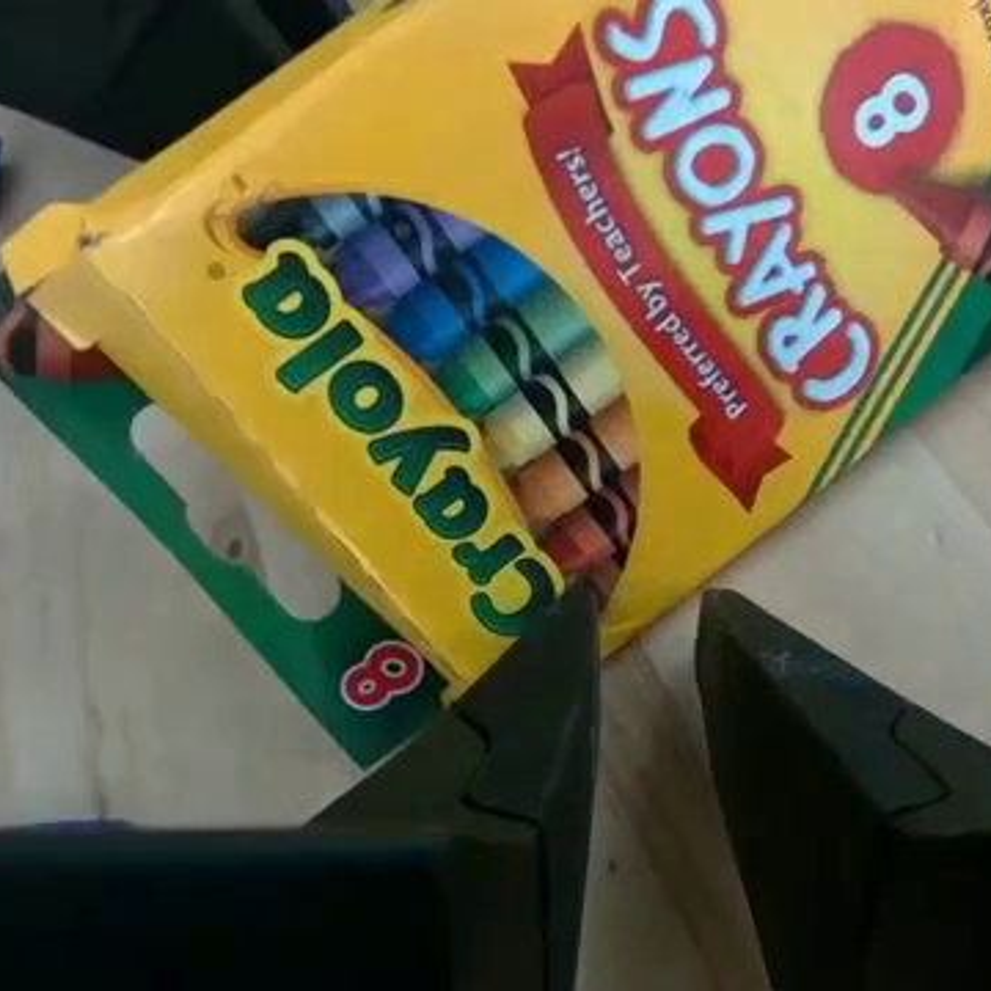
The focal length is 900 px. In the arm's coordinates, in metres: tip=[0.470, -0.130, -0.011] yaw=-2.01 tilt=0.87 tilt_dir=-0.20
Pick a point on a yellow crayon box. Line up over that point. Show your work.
Yellow crayon box: at (587, 249)
Where the gripper would land: (667, 642)
Error right in the image ≈ 0.000 m
Error up in the image ≈ 0.031 m
Image right, in the arm's axes = (cos(yaw), sin(yaw)) = (cos(-2.01), sin(-2.01)) = (-0.425, -0.905)
Image up, in the arm's axes = (-sin(yaw), cos(yaw)) = (0.905, -0.425)
Move = error right × image right + error up × image up = 0.000 × (-0.425, -0.905) + 0.031 × (0.905, -0.425) = (0.028, -0.013) m
Goal = tip + move = (0.470, -0.130) + (0.028, -0.013) = (0.498, -0.143) m
Length of the move = √(0.028² + (-0.013)²) = 0.031 m
Already lined up (within 0.02 m)? 0.031 ≥ 0.02, so no
